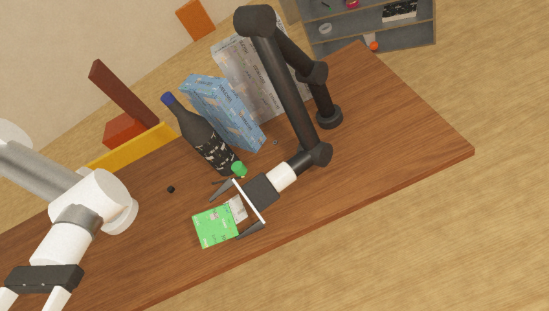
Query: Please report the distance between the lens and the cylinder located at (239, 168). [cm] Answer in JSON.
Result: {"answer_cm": 85.8}
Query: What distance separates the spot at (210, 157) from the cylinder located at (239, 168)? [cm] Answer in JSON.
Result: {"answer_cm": 8.6}
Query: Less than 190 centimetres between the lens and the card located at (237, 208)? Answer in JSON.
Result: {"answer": true}
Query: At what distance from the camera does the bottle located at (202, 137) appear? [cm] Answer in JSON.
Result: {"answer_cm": 77.9}
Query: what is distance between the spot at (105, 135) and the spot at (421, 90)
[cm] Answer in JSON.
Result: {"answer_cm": 247.8}
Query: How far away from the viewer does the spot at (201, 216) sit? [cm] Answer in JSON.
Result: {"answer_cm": 62.7}
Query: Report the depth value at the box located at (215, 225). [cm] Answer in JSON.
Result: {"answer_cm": 62.9}
